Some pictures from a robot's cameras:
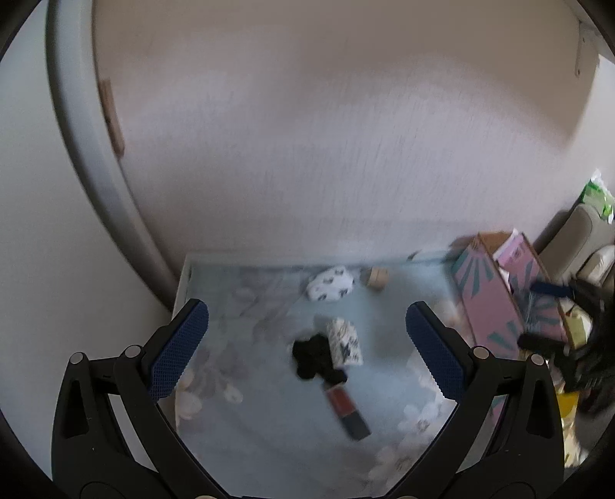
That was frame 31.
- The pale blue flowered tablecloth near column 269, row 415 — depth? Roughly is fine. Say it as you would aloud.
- Twenty-four centimetres.
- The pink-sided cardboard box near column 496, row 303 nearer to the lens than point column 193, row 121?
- No.
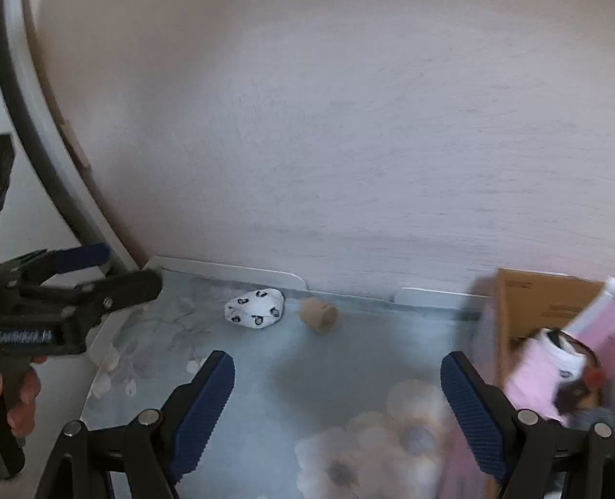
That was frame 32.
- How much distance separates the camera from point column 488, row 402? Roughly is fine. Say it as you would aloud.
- Seven centimetres.
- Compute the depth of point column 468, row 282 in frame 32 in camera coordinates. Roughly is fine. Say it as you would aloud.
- Twenty-five centimetres.
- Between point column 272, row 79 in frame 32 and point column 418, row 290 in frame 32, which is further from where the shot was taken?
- Point column 418, row 290 in frame 32.
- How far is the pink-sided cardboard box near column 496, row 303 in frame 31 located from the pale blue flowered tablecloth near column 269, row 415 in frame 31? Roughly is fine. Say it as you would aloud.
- Thirty-seven centimetres.
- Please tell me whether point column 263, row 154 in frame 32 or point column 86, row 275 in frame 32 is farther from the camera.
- Point column 86, row 275 in frame 32.
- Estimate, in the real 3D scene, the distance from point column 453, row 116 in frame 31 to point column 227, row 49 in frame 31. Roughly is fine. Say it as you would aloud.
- Twenty-five centimetres.
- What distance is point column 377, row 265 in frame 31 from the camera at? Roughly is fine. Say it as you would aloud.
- Forty centimetres.
